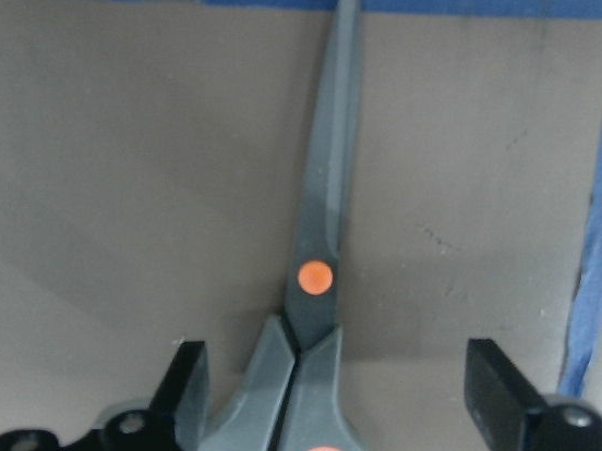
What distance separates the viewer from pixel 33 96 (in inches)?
5.62

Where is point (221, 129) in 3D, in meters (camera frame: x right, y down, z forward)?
(-0.023, -0.028, 0.149)

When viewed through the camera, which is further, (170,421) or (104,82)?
(104,82)

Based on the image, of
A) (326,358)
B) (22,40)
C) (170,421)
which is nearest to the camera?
(170,421)

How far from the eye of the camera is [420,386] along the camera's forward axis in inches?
6.80

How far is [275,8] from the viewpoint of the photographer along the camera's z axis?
14.3 cm

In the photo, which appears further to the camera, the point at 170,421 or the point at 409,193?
the point at 409,193

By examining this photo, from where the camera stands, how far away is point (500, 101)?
15.3cm

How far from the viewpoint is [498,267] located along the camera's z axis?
0.165 meters

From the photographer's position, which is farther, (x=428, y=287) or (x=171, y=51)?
(x=428, y=287)

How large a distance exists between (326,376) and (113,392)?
6.9cm

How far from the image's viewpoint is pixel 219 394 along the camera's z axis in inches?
6.59

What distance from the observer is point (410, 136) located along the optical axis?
0.504 feet

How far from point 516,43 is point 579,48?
20 mm

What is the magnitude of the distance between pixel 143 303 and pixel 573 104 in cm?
14.6

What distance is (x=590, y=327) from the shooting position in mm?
173

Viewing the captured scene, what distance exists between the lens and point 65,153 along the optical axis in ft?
0.481

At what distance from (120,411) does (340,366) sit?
3.30 inches

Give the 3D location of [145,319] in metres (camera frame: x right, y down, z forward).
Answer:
(-0.049, 0.030, 0.160)

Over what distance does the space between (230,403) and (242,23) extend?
0.116 metres

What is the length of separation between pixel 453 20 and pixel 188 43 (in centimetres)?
7.6

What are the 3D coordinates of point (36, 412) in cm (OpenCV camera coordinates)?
(-8.6, 6.1, 16.4)

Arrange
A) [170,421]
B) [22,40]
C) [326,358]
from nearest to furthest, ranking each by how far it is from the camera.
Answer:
[170,421] < [22,40] < [326,358]
